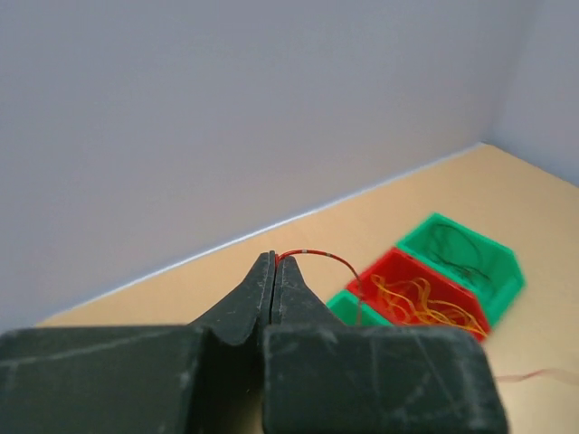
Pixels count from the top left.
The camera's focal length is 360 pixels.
range the surface at x=254, y=25 to the surface at x=533, y=33:
66.6 cm
the surface at x=288, y=98 compared to the surface at x=470, y=220, nearer:
The surface at x=288, y=98
the surface at x=502, y=325 vs the surface at x=533, y=33 closest:
The surface at x=502, y=325
the surface at x=362, y=62 vs the surface at x=150, y=66 closest:
The surface at x=150, y=66
distance from camera to the surface at x=254, y=25:
49.8 cm
estimated 3D distance, the surface at x=362, y=62 to the surface at x=502, y=325:
49.1 cm
